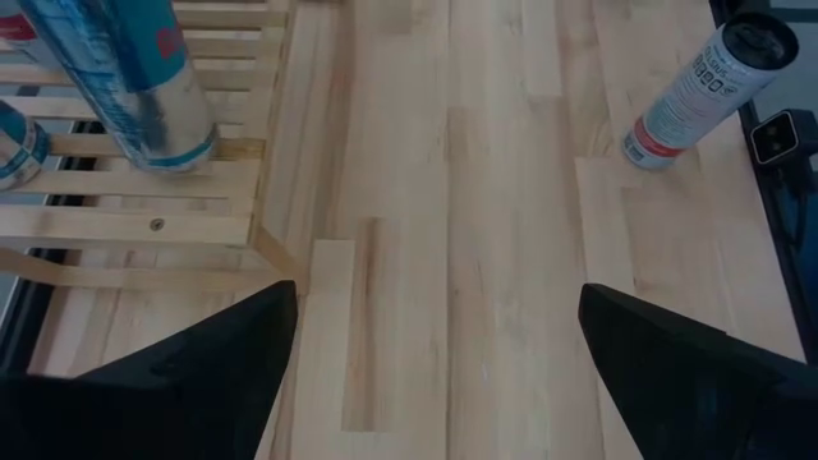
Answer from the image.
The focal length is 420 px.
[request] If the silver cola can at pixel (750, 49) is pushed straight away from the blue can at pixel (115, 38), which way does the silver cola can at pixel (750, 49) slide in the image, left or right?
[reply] right
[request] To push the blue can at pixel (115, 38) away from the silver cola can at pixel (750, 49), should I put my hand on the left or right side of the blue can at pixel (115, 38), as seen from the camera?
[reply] right
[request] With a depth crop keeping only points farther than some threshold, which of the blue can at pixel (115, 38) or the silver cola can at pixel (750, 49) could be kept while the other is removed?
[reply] the silver cola can
